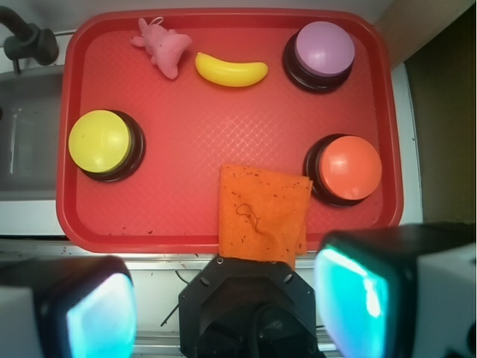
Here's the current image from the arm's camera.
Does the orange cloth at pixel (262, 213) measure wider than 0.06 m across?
yes
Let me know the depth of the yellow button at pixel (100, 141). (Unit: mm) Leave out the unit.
262
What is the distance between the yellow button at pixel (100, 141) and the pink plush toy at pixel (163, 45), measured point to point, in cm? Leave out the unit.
13.5
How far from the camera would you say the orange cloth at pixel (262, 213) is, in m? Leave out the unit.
0.273
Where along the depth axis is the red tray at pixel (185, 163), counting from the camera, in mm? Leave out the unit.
296
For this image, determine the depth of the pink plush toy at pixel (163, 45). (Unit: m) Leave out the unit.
0.285
